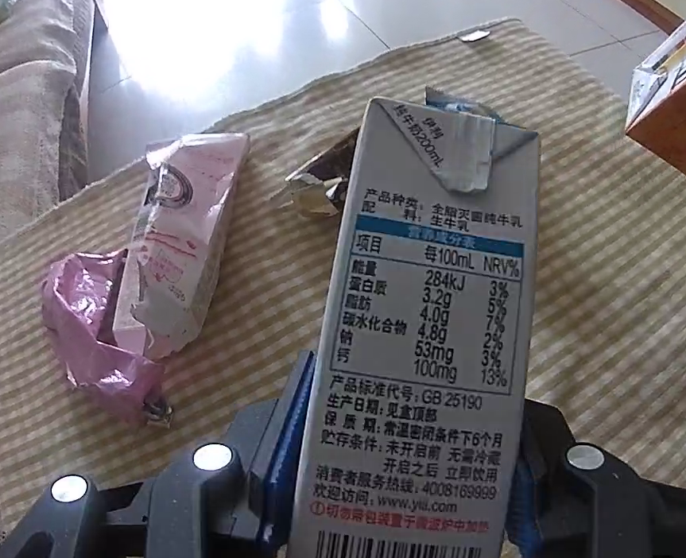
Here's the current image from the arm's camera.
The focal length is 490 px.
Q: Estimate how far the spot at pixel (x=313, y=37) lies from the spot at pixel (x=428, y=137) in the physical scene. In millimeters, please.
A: About 1267 mm.
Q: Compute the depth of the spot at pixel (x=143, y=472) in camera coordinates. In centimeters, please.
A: I'd say 23.9 cm.
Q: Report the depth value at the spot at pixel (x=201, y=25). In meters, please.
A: Its depth is about 1.335 m.
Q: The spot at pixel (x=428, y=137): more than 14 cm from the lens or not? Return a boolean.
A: False
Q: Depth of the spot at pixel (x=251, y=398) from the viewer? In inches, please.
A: Close to 10.0 in.
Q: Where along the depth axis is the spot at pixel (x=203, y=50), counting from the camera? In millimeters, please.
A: Its depth is about 1249 mm.
